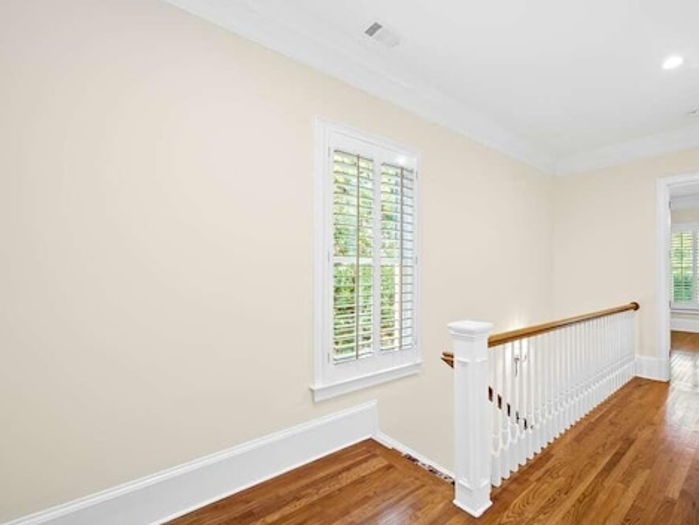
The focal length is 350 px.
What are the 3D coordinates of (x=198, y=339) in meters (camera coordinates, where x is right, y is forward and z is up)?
(-0.83, 2.11, -0.44)

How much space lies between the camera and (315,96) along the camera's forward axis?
2.57 metres

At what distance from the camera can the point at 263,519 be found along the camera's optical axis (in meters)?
1.90

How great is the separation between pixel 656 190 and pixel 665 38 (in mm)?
2320

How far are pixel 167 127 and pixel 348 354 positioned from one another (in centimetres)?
180

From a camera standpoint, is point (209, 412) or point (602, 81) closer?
point (209, 412)

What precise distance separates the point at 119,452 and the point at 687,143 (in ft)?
19.1

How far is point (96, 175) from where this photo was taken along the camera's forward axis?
1.86 meters

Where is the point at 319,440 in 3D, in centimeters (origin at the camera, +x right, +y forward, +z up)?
(-18, 246, -124)

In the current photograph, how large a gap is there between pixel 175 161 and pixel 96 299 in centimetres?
80

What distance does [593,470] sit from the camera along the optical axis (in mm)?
2078

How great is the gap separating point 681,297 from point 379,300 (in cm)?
820

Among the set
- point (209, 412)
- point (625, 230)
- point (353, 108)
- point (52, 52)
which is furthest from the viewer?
point (625, 230)

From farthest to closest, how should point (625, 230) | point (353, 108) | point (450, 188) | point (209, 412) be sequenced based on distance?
point (625, 230)
point (450, 188)
point (353, 108)
point (209, 412)

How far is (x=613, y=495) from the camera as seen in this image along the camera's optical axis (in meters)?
1.82

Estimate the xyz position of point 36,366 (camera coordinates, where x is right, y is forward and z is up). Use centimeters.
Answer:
(-135, 172, -46)

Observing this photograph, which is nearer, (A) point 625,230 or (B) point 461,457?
(B) point 461,457

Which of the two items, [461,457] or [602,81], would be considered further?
[602,81]

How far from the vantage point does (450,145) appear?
3.48m

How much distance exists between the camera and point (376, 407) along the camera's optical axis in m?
2.76

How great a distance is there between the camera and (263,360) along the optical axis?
2.31 metres

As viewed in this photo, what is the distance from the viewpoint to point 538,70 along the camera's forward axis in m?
2.80

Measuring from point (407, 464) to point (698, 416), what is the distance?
2.75 meters
